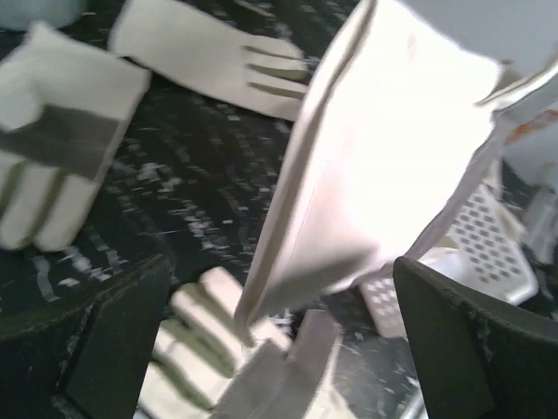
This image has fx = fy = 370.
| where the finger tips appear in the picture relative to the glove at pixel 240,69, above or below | below |
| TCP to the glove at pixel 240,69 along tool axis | 39.6 centimetres |
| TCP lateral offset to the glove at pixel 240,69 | left 6.0 centimetres |
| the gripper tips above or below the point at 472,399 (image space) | above |
